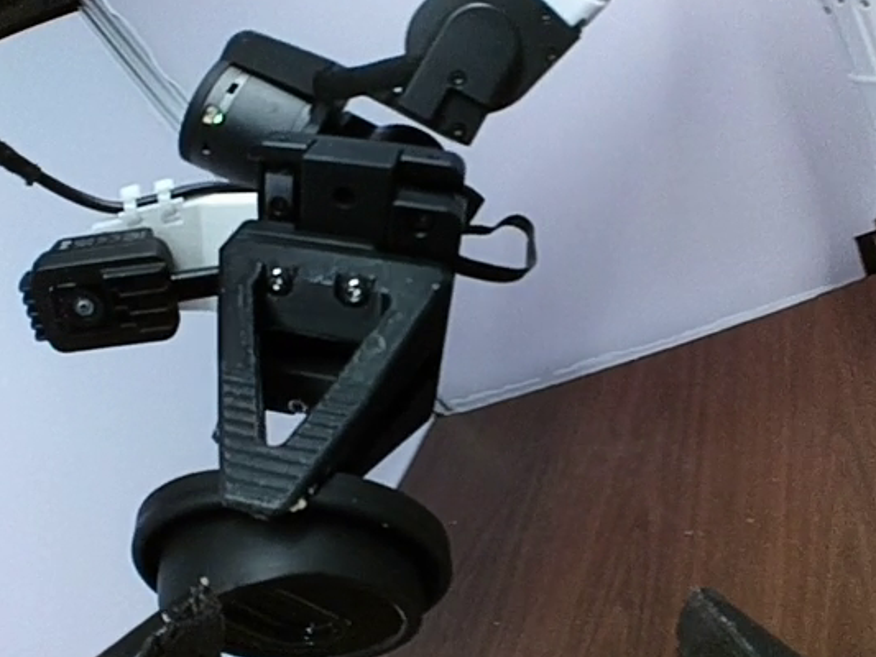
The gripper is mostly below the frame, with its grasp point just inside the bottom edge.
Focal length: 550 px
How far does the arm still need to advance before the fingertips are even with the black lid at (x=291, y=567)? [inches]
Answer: 0.5 inches in the pointing direction.
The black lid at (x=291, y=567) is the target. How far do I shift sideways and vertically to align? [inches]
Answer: That's 1.3 inches left and 0.1 inches up.
